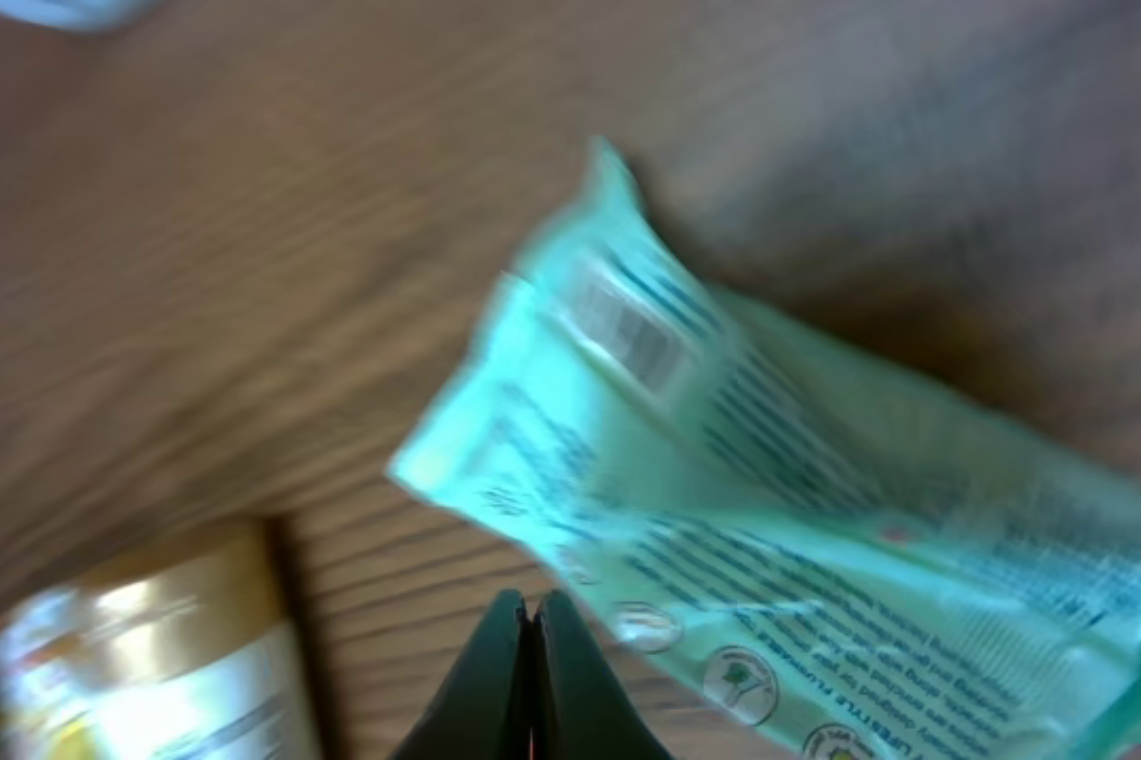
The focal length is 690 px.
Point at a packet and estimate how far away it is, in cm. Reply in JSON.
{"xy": [911, 587], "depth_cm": 10.9}
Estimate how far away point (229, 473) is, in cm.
20.3
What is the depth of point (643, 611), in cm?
12.3
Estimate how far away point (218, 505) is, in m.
0.206
